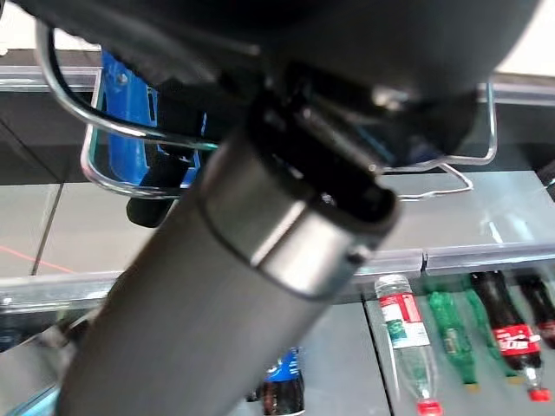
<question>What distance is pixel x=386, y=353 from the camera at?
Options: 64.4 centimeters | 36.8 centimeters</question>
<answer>64.4 centimeters</answer>
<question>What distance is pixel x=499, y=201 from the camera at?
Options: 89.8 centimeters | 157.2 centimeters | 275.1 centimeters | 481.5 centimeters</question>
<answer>89.8 centimeters</answer>
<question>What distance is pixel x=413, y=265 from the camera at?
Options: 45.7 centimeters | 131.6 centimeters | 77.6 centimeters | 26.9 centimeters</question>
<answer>45.7 centimeters</answer>
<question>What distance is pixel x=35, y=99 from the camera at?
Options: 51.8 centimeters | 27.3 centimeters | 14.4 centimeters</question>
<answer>51.8 centimeters</answer>
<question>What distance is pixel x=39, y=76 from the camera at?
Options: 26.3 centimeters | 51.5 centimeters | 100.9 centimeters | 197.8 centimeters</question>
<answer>51.5 centimeters</answer>
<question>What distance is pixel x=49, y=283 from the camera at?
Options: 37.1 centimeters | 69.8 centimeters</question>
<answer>37.1 centimeters</answer>
